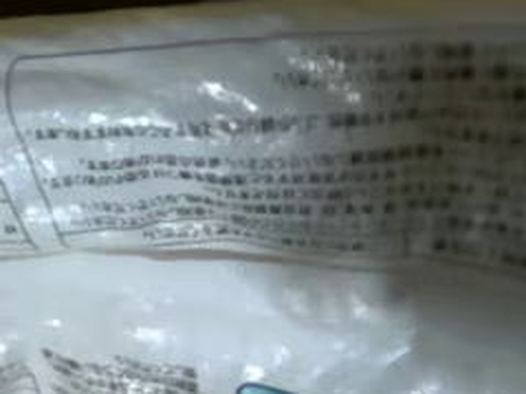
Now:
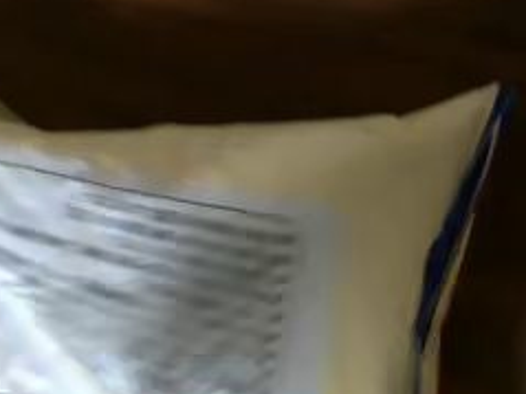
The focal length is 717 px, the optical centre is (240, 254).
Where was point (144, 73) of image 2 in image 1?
out of view
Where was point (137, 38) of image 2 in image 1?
out of view
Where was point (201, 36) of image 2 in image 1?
out of view
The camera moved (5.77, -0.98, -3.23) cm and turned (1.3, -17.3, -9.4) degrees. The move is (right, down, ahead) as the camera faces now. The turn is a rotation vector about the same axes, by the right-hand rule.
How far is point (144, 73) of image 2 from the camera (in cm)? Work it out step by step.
Same point in image 1: out of view, so can't triangulate
Estimated depth: about 17.2 cm
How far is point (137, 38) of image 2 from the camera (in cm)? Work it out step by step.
Same point in image 1: out of view, so can't triangulate
Estimated depth: about 17.0 cm
